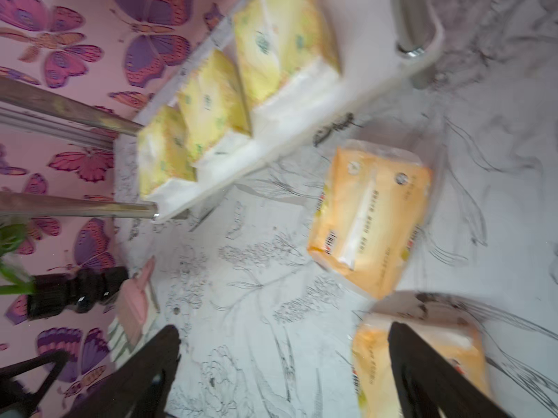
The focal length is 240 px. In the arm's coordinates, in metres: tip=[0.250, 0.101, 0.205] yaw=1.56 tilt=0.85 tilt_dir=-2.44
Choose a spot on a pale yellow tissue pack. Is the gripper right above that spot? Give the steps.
Pale yellow tissue pack: pixel (209, 98)
Where the gripper would land: (388, 283)
Offset right in the image: about -0.199 m
Offset up in the image: about 0.215 m
Image right, in the arm's axes = (cos(yaw), sin(yaw)) = (cos(1.56), sin(1.56)) = (0.011, 1.000)
Image up, in the arm's axes = (-sin(yaw), cos(yaw)) = (-1.000, 0.011)
Move = offset right * image right + offset up * image up = -0.199 * (0.011, 1.000) + 0.215 * (-1.000, 0.011) = (-0.217, -0.197) m
New position = tip + move = (0.250, 0.101) + (-0.217, -0.197) = (0.033, -0.096) m
Distance to move = sqrt((-0.217)^2 + (-0.197)^2) = 0.293 m
Lined up (within 0.02 m)? 0.293 >= 0.02, so no
